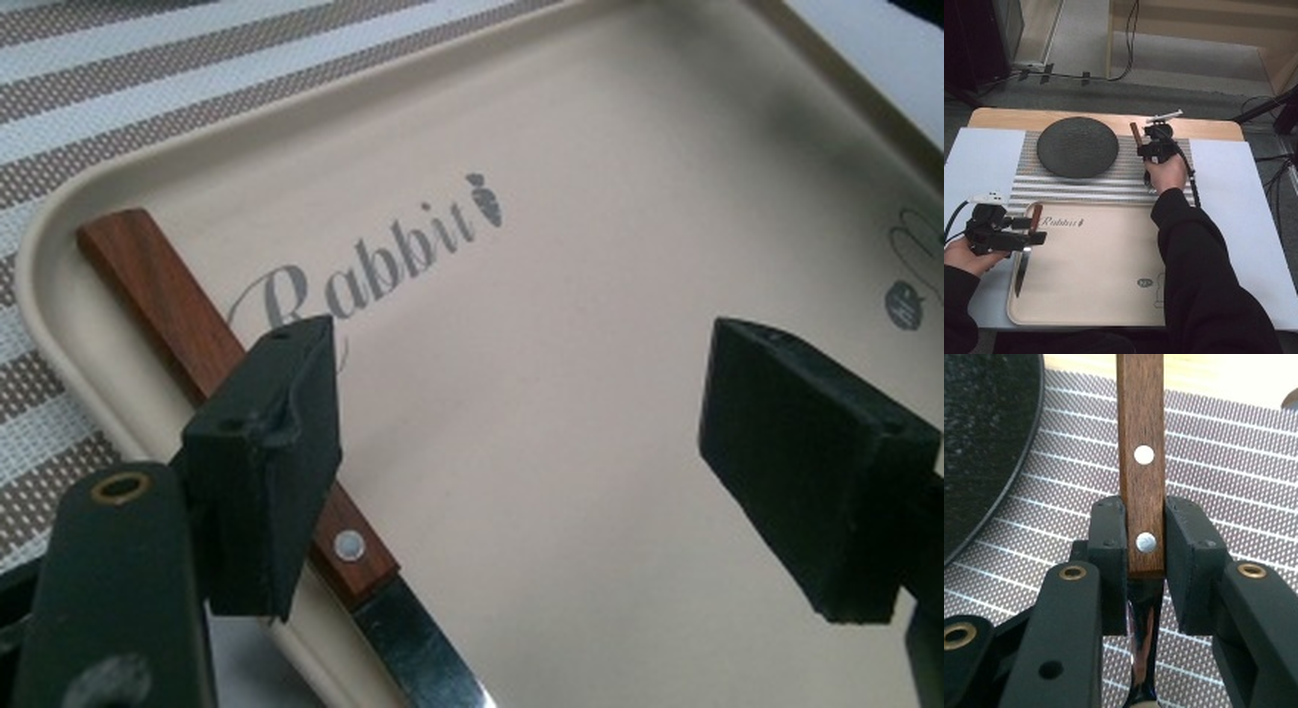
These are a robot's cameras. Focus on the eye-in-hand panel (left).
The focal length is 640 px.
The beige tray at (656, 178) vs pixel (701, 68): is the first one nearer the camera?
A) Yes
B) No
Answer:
A
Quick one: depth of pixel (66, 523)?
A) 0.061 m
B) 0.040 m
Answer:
A
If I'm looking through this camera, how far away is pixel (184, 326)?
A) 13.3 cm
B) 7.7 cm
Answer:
A
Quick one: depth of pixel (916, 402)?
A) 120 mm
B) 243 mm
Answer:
B
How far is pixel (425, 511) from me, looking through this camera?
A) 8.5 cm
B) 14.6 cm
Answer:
B
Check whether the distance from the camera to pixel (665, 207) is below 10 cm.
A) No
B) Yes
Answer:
A
